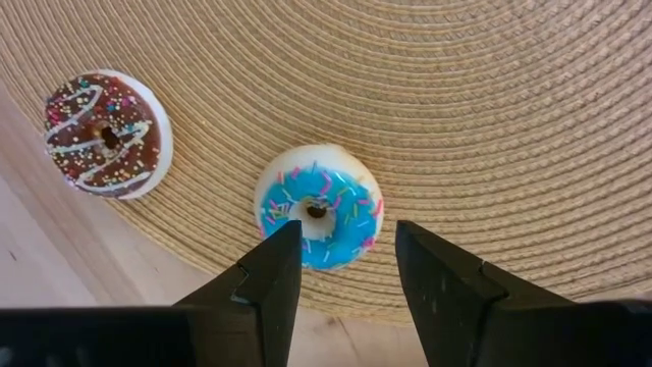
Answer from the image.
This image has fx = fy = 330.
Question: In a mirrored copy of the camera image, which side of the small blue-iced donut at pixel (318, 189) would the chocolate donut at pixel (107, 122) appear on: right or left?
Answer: right

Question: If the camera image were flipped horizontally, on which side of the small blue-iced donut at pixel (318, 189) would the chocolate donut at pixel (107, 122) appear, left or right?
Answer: right

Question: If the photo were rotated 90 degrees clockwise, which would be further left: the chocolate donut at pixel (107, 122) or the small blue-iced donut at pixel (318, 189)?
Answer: the small blue-iced donut

